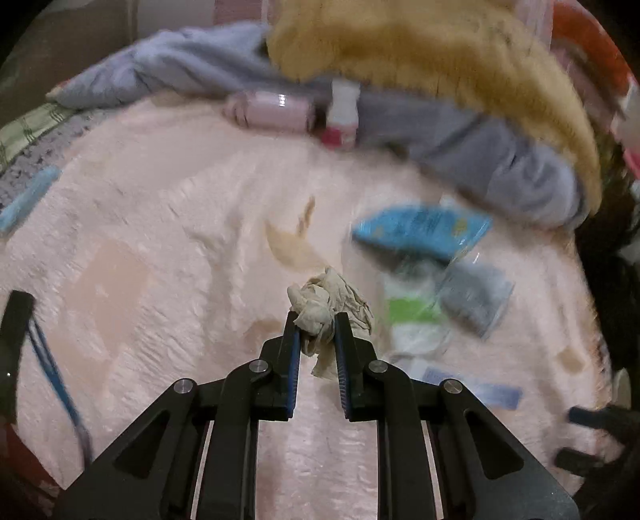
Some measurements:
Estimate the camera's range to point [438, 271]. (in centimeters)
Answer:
Point [438, 271] sits about 20.6 cm away.
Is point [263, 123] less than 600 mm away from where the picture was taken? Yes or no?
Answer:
Yes.
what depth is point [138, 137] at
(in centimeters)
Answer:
Point [138, 137] sits about 31.2 cm away.
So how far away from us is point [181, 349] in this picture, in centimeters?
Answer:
Depth: 15.5 cm.
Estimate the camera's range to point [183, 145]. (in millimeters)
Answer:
I'd estimate 306 mm.
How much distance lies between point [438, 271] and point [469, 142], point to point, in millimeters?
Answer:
~205 mm
